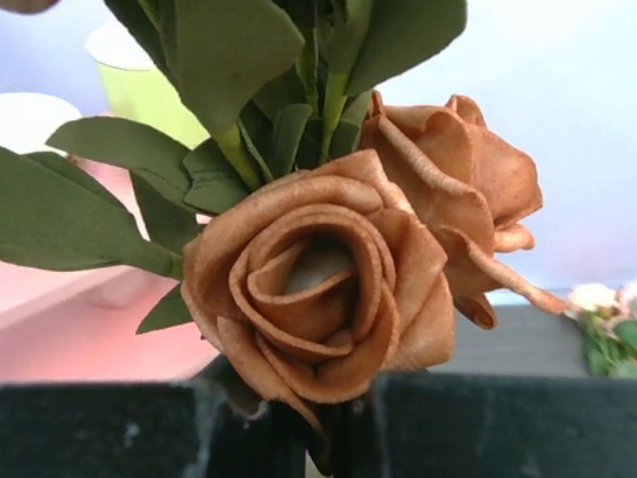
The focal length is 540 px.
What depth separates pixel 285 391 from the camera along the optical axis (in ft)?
0.251

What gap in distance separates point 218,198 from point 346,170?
0.029 meters

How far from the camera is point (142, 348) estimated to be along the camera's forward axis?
51.1cm

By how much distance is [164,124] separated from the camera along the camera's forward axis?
35.8 cm

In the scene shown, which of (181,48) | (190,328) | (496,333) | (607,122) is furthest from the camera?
(496,333)

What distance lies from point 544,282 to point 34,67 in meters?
0.722

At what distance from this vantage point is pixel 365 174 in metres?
0.091

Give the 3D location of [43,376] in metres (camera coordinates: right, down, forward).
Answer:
(-0.249, 0.124, 0.490)

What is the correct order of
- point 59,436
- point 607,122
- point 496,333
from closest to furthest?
point 59,436 < point 607,122 < point 496,333

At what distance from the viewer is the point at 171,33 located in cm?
8.1

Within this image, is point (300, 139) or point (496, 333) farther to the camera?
point (496, 333)

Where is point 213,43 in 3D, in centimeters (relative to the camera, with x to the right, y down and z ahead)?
(-1.6, -3.1, 8.3)

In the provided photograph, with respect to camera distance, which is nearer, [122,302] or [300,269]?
[300,269]

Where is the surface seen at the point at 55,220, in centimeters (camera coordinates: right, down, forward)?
(-5.1, -0.4, 10.4)

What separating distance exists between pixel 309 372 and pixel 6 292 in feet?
1.053

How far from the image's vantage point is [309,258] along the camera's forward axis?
89 millimetres

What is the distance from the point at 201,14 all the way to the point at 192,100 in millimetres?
16

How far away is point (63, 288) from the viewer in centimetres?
34.9

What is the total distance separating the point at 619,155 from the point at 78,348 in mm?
640

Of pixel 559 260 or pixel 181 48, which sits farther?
pixel 559 260

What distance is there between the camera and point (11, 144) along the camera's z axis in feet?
1.281

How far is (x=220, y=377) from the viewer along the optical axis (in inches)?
3.23

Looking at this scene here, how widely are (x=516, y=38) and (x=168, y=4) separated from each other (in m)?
0.532
